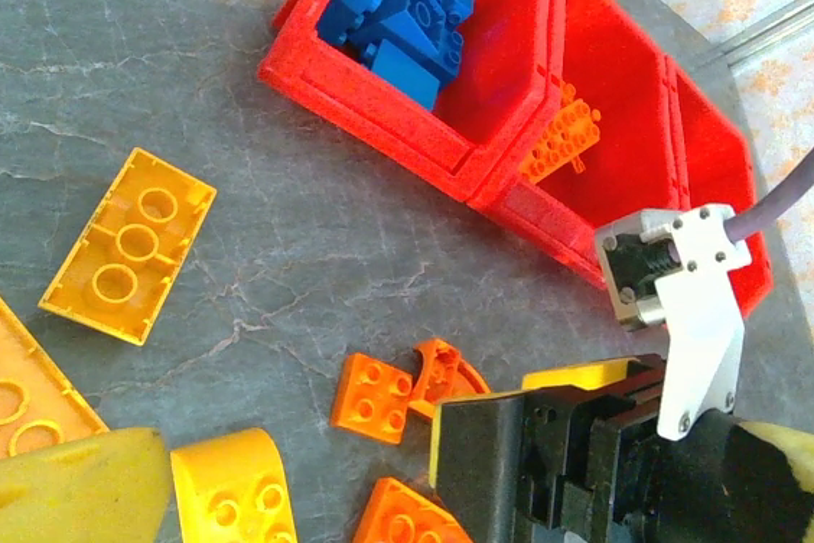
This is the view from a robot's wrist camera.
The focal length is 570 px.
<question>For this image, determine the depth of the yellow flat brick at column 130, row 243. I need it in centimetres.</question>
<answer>approximately 19.3 centimetres</answer>
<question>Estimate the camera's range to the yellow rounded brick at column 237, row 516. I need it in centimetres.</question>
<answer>approximately 18.3 centimetres</answer>
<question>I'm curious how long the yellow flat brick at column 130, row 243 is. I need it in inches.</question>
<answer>approximately 2.5 inches</answer>
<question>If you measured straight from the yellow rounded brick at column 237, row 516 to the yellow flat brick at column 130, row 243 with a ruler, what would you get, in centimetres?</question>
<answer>approximately 9.8 centimetres</answer>
